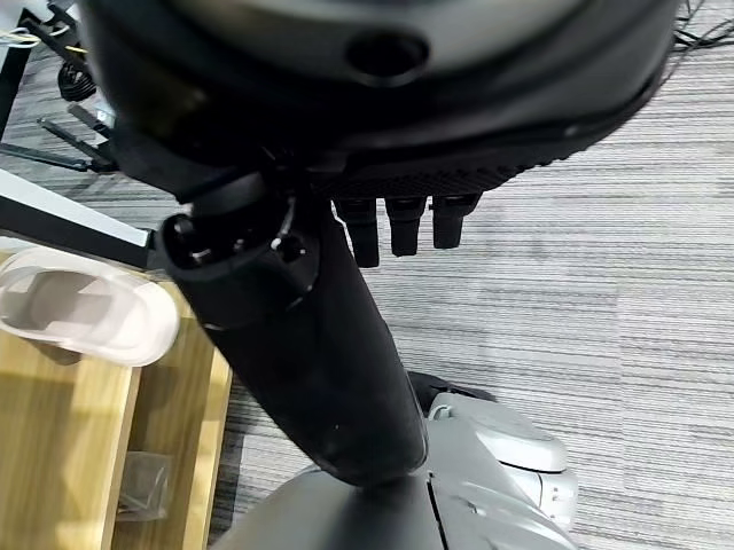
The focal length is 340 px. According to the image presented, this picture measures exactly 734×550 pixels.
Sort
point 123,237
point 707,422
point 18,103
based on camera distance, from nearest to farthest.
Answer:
point 123,237 → point 707,422 → point 18,103

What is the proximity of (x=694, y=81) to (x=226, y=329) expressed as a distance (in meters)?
0.913

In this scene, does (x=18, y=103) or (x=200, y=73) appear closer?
(x=200, y=73)

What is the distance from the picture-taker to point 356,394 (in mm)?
79

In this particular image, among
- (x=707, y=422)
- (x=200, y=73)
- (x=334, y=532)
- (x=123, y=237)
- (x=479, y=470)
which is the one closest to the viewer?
(x=200, y=73)

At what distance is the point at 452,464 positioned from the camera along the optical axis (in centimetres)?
16.3

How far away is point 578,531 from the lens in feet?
1.720

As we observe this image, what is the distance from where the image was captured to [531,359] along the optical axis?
1.916 ft

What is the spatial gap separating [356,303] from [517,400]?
0.595m

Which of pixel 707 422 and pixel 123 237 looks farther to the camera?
pixel 707 422

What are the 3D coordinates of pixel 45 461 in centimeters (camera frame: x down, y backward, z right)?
(20.5, -39.8, -37.4)

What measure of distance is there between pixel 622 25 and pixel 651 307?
2.259ft

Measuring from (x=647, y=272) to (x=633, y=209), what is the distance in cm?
11.2

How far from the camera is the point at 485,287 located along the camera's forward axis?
0.624 m

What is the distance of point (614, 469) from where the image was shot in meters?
0.531

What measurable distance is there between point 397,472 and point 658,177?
2.452 feet

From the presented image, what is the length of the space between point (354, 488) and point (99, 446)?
0.415 m

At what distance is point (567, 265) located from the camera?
1.981ft

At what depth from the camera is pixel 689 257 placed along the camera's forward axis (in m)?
0.569

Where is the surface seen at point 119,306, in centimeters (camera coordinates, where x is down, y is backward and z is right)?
(2.4, -39.6, -28.1)

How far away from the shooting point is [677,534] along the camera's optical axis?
499 millimetres

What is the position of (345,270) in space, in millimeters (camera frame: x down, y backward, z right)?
(-3, -70, -4)

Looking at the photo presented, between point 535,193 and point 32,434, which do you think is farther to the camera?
point 535,193
